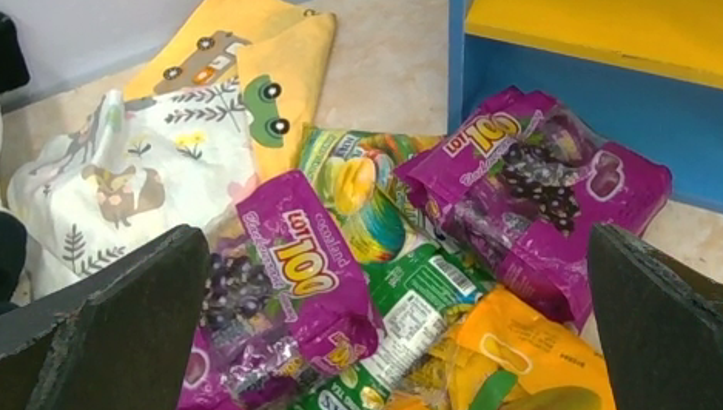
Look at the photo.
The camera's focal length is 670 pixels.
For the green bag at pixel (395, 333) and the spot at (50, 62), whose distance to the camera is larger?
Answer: the spot at (50, 62)
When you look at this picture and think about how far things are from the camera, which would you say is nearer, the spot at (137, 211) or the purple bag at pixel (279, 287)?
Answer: the purple bag at pixel (279, 287)
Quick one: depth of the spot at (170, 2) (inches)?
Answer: about 27.4 inches
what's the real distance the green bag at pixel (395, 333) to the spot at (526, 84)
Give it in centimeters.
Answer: about 28.5 centimeters
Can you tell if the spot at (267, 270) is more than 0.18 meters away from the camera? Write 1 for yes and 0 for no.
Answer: 1
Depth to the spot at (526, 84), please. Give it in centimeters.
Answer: about 61.1 centimeters
